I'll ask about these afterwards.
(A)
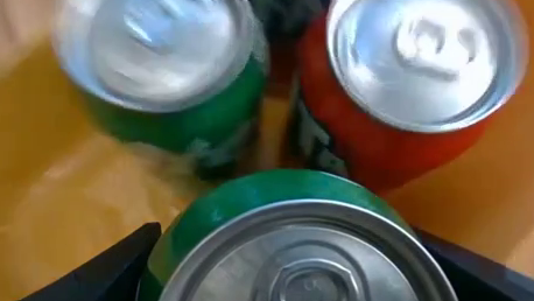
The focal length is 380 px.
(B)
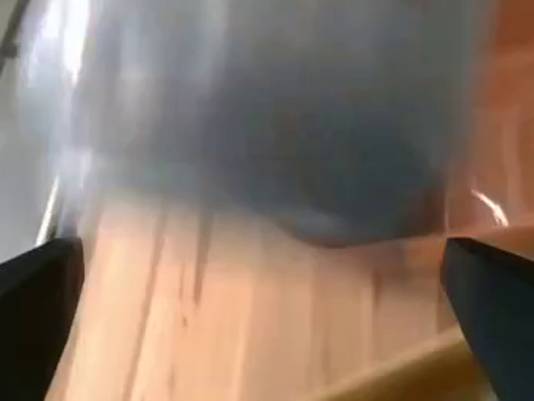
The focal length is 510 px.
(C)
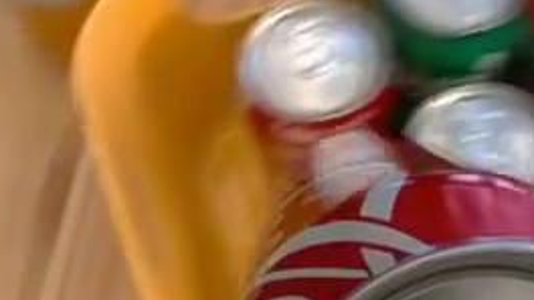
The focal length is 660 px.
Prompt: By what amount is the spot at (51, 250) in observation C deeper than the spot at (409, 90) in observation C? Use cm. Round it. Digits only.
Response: 10

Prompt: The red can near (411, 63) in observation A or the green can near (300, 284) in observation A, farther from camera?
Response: red can

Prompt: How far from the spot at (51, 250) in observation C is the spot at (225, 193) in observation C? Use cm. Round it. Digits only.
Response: 10

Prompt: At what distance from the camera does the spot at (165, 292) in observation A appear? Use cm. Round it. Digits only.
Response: 7

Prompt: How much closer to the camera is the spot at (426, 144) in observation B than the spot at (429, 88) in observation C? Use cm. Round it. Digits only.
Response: 14

